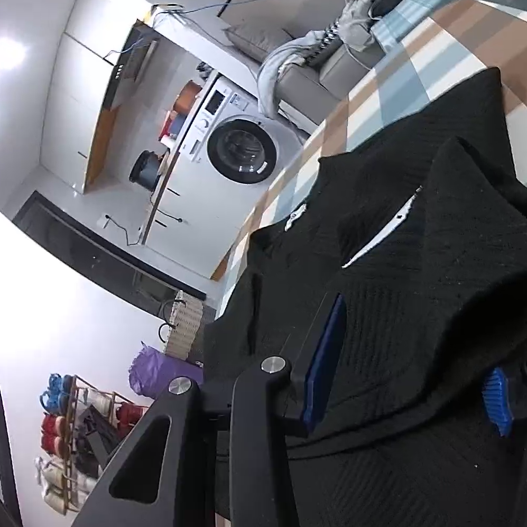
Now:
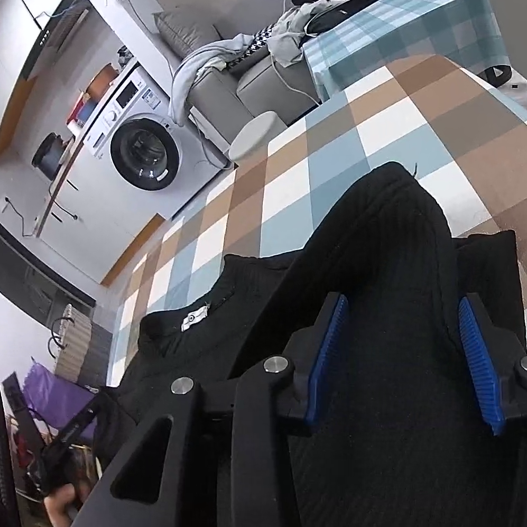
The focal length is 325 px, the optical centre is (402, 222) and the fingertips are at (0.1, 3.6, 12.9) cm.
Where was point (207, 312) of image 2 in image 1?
[306, 206]
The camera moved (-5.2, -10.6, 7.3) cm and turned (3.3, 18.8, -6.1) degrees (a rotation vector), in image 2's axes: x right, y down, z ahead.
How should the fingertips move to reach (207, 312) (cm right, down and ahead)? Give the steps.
Match in image 1: (306, 206)
Lens distortion: too large to triangulate
Estimated depth ≈ 27.2 cm
Right of the camera ≈ -19.3 cm
Down from the camera ≈ 8.9 cm
Offset = (right, down, depth) − fingertips = (-19.3, 8.9, 27.2) − (0.1, 3.6, 12.9) = (-19.4, 5.3, 14.3) cm
Between the fingers? no
